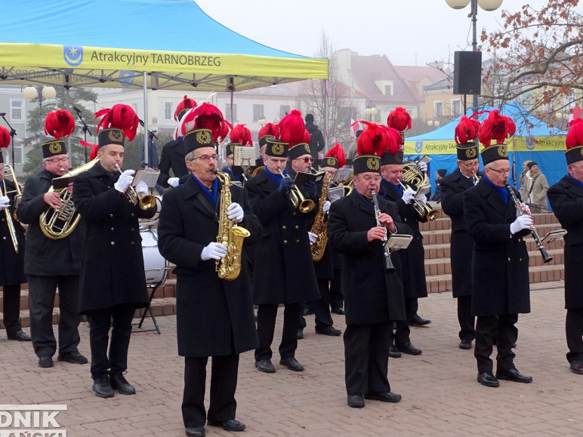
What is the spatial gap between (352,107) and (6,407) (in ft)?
187

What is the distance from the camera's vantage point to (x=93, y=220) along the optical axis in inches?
271

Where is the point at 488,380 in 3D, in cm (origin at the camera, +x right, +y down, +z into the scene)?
(175, 144, 733)

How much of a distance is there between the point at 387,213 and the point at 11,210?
14.1 feet

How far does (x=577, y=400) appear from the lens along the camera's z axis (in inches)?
270

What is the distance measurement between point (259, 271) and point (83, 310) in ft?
6.18

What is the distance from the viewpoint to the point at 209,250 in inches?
221

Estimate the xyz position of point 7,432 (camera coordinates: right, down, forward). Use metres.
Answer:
(-2.05, 1.55, 5.99)

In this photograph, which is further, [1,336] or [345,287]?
[1,336]

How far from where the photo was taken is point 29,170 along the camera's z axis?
32230 millimetres

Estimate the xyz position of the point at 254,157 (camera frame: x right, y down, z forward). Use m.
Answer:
(-0.45, -0.76, 10.22)

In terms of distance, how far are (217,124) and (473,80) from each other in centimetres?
876

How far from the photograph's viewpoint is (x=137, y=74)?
57.7ft

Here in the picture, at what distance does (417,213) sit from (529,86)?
12.6 metres

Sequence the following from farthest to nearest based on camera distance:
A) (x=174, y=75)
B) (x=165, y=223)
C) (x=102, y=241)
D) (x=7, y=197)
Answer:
(x=174, y=75) > (x=7, y=197) > (x=102, y=241) > (x=165, y=223)

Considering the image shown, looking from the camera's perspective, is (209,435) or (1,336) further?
(1,336)

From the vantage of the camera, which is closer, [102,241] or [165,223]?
[165,223]

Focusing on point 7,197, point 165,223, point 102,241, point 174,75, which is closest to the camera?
point 165,223

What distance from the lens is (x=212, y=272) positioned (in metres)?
5.87

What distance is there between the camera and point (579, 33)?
1641 cm

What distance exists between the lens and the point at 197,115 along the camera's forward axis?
6.10 metres

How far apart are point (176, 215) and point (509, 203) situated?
3.21m

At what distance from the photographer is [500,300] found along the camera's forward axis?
7320 mm
